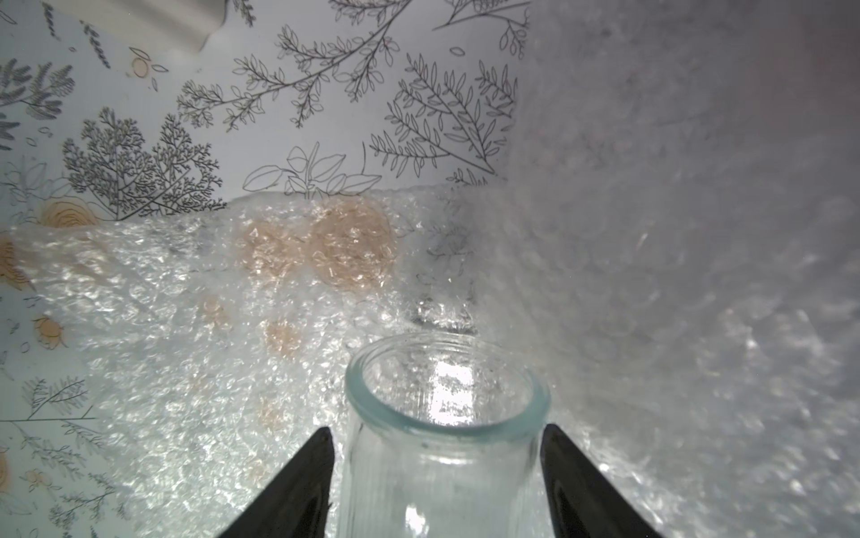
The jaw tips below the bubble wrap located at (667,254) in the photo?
yes
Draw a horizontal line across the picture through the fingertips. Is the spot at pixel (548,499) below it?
yes
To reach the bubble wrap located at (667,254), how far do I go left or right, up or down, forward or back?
right 0.091 m; up 0.040 m; forward 0.047 m
